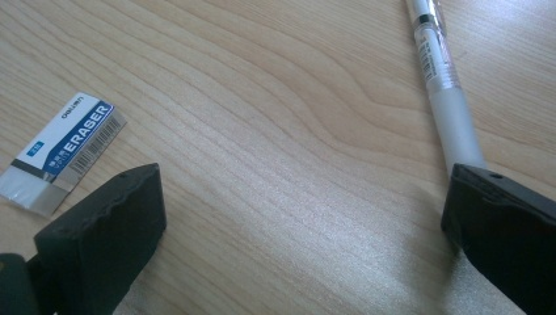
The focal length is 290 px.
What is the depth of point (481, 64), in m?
0.128
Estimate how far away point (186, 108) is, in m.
0.118
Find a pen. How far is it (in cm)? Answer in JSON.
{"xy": [446, 96], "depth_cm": 10.9}
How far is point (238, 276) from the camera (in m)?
0.089
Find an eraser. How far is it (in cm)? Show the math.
Position in the image: (47, 169)
Endpoints: (38, 135), (84, 173)
Size in the image = √((84 - 38)² + (173 - 135)²) = 60 px
Physical size ≈ 2.0 cm
Depth = focal length · physical size / size in the image = 290 · 2.0 / 60 = 9.7 cm
